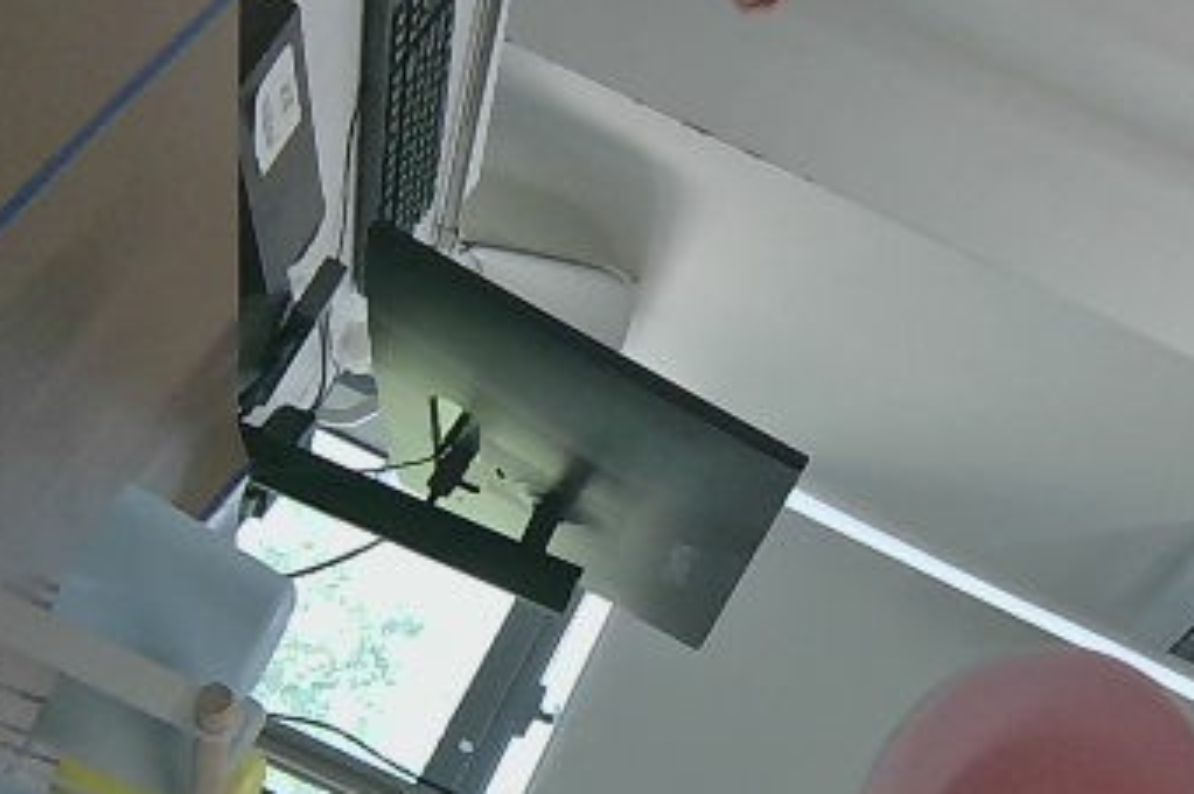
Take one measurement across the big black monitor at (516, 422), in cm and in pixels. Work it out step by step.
Actual span ≈ 31.3 cm
Endpoints: (372, 342), (751, 553)
Apparent span = √((751 - 372)² + (553 - 342)²) = 434 px
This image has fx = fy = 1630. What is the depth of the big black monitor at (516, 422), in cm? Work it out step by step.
Distance from the camera = focal length · actual span / apparent span = 1630 · 31.3 / 434 = 117.6 cm
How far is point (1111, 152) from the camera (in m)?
2.53
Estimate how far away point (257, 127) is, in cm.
96.2
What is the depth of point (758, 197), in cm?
245.2
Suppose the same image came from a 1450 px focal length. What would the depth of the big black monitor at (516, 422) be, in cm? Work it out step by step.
Distance from the camera = focal length · actual span / apparent span = 1450 · 31.3 / 434 = 104.6 cm
